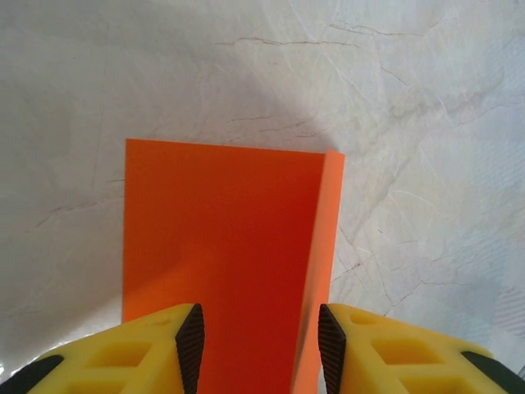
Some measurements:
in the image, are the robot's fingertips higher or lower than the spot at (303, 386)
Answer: Higher
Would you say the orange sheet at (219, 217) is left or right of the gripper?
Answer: Left
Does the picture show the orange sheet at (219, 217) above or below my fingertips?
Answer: Above
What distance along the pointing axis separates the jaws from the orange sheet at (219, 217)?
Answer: 3.2 cm
